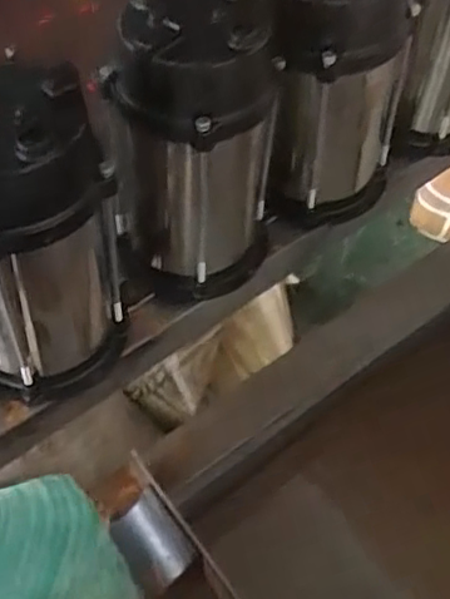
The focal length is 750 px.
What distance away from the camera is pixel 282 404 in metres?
0.632

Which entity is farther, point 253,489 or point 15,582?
point 253,489

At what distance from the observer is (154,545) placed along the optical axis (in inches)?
21.86

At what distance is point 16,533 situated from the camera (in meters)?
0.427

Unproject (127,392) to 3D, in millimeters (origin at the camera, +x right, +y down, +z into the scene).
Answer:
(-185, 173, 1423)

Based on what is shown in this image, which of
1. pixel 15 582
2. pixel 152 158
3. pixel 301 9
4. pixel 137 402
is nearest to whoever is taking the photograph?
pixel 15 582

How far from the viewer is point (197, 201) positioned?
587 mm

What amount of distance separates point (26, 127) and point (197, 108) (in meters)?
0.126

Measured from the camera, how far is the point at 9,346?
1.891ft

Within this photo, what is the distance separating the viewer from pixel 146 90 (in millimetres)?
511

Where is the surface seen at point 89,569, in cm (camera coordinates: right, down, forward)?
(-7.7, 15.0, 43.2)

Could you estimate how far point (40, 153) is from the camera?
44.1 centimetres

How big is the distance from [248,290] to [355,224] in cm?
13.7

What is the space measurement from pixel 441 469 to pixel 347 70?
0.427 meters

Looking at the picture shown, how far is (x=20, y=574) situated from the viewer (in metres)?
0.416

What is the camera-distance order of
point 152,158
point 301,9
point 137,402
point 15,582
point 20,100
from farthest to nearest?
point 137,402 > point 152,158 > point 301,9 > point 20,100 > point 15,582

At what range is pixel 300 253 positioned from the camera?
75.9 centimetres

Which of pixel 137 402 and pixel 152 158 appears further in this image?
pixel 137 402

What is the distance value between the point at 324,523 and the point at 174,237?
13.55 inches

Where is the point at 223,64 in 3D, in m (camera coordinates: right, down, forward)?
(-0.001, -0.161, 0.500)

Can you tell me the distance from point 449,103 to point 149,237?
33.1 centimetres

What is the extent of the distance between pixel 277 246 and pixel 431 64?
239mm
